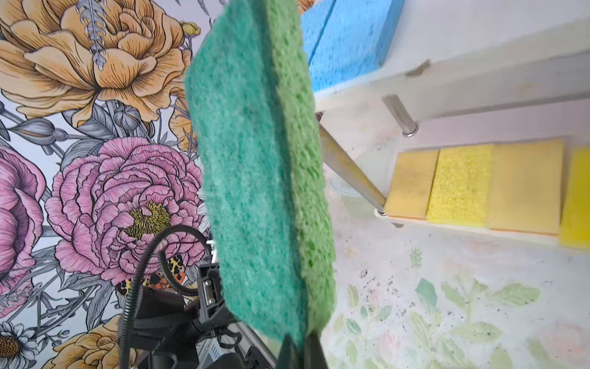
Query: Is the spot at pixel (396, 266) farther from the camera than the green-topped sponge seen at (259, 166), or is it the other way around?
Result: Depth comparison of the spot at pixel (396, 266) and the green-topped sponge seen at (259, 166): the farther is the spot at pixel (396, 266).
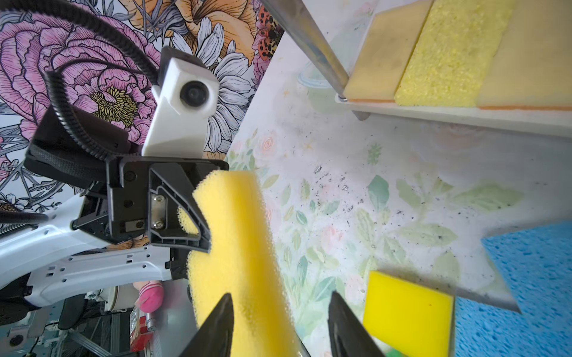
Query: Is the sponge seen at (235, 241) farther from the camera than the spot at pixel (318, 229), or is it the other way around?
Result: Depth comparison of the sponge seen at (235, 241) and the spot at pixel (318, 229): the farther is the spot at pixel (318, 229).
